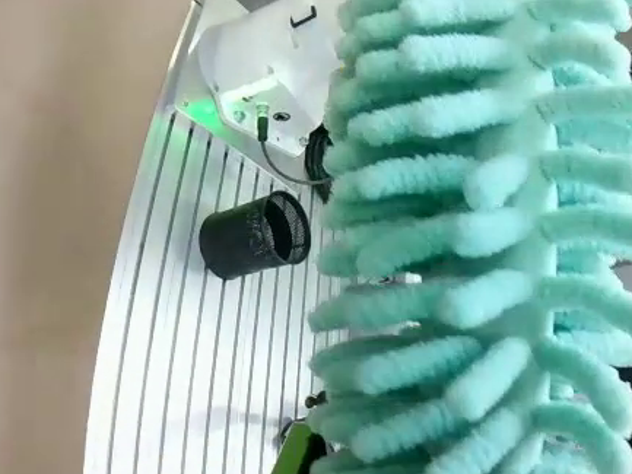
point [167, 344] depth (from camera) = 53.1 centimetres.
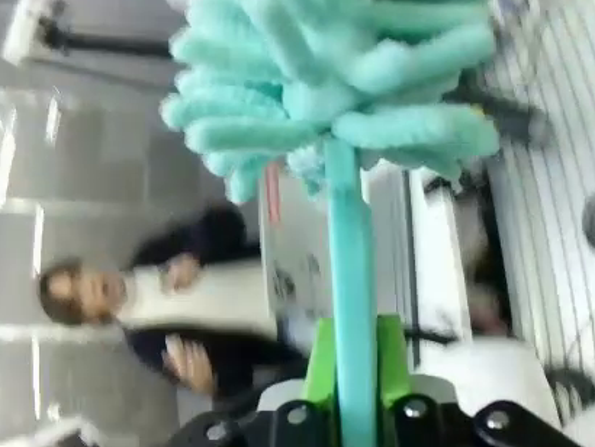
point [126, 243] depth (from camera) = 240.3 centimetres.
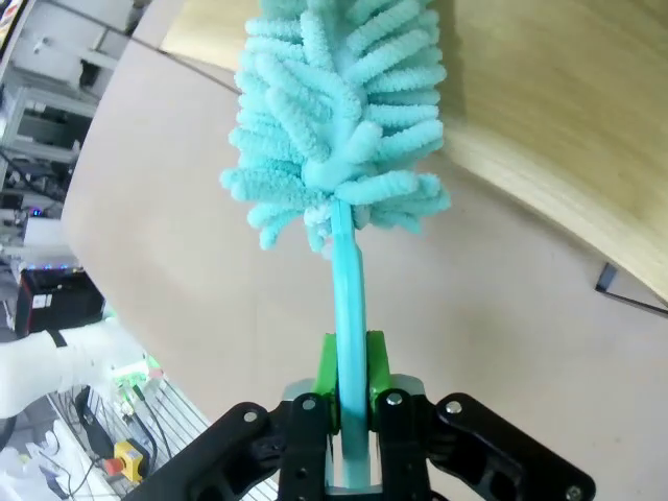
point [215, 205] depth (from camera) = 42.6 centimetres.
